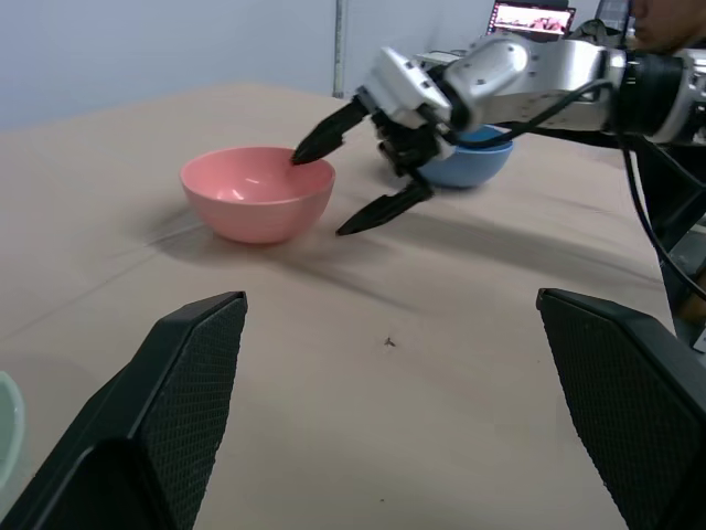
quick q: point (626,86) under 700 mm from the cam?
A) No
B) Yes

B)

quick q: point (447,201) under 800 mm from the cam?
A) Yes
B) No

A)

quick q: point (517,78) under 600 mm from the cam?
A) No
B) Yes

B)

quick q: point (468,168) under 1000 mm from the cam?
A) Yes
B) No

A)

